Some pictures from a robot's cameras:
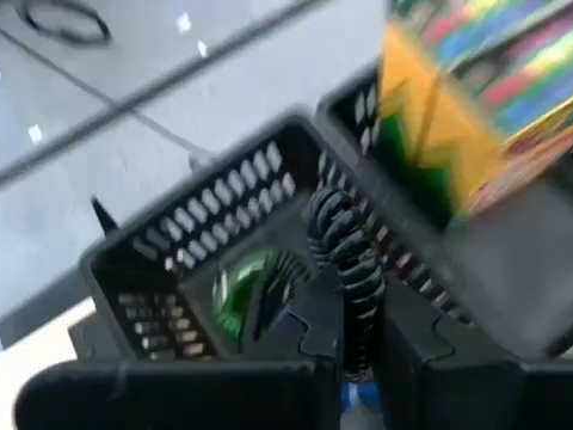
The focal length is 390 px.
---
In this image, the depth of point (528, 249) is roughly 179 millimeters.
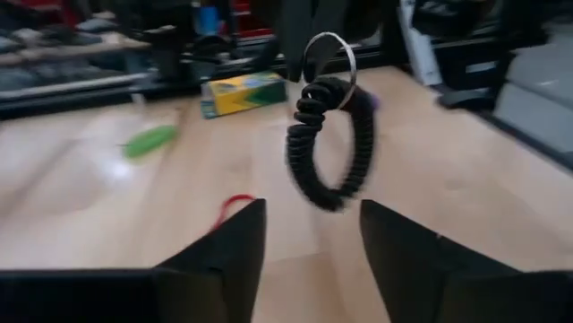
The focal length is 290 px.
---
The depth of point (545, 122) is 1778 millimeters.
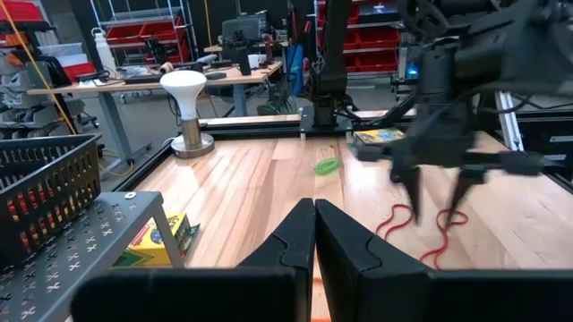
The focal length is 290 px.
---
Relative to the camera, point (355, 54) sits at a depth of 3942 millimeters.
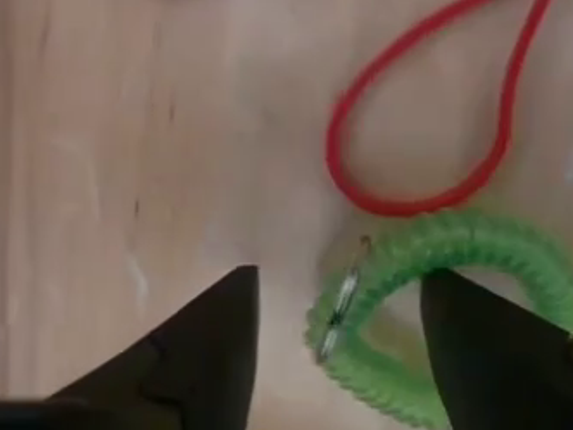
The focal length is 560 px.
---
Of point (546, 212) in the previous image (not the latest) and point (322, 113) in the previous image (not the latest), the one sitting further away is point (322, 113) in the previous image (not the latest).
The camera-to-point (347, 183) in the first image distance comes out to 160 millimeters.
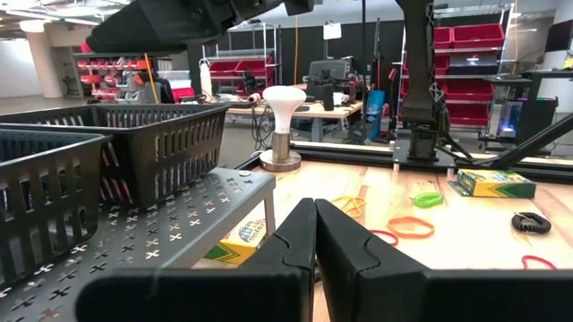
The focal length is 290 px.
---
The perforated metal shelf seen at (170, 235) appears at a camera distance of 155 millimeters.
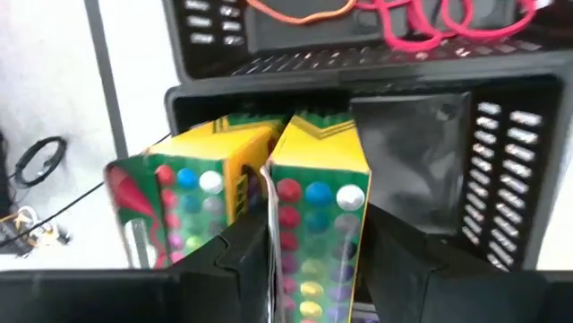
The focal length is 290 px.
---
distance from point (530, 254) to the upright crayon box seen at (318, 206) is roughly 98 millimeters
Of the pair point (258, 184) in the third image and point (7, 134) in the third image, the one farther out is point (7, 134) in the third image.
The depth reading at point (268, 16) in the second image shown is 148 millimeters.
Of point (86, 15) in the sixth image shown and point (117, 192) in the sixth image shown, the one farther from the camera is point (86, 15) in the sixth image shown.
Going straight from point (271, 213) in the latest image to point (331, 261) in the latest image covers 24 millimeters.
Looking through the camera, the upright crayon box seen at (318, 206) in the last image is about 81 millimeters away.
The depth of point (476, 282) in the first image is 178 millimeters.
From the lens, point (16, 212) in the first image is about 1459 millimeters away.
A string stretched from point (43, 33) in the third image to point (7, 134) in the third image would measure 892 millimeters.
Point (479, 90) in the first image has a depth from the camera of 106 millimeters.
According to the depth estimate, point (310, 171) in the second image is 97 millimeters from the camera.
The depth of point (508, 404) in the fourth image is 72 millimeters.
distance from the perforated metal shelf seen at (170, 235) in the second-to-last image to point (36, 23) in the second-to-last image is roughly 5700 millimeters
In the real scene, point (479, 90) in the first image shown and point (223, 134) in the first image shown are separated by 1341 millimeters, point to point.
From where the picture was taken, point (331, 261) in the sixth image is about 87 millimeters away.
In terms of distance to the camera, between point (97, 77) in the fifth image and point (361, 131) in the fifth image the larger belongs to point (97, 77) in the fifth image.
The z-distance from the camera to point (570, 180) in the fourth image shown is 97 millimeters.
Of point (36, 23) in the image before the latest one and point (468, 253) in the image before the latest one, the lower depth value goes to point (468, 253) in the image before the latest one.
